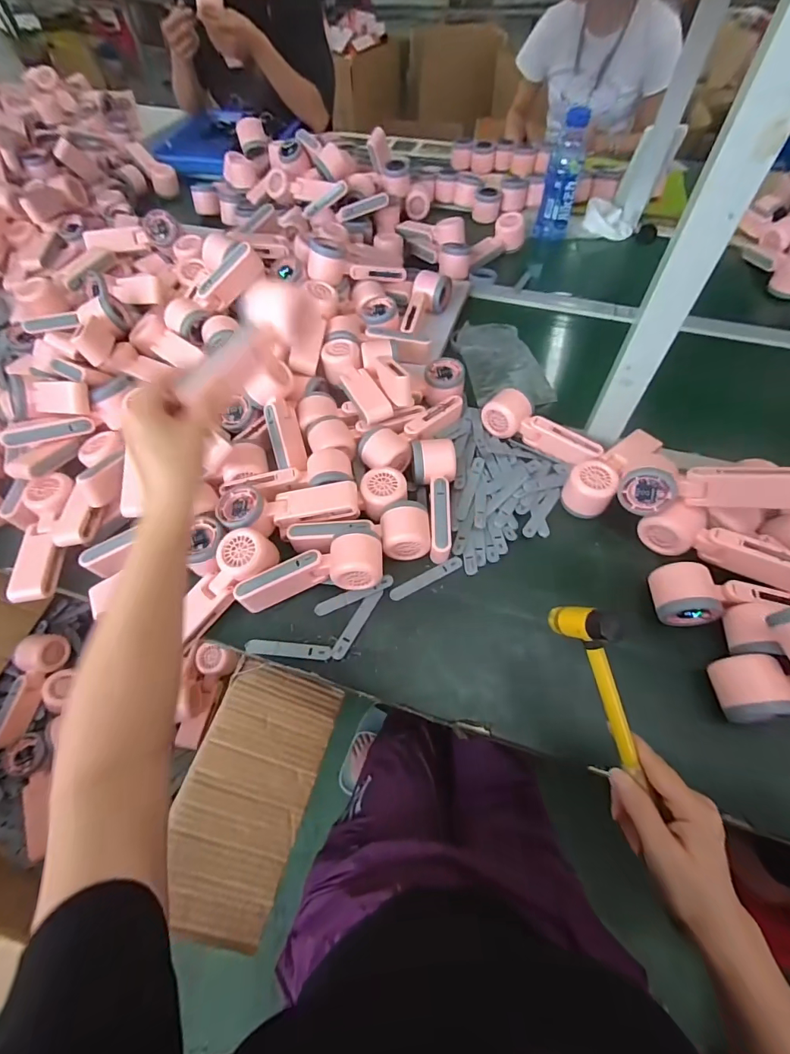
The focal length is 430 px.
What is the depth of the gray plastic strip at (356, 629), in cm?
48.8
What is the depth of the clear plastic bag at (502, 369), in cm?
70.6
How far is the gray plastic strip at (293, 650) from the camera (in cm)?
47.7
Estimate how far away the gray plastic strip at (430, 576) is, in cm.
51.5
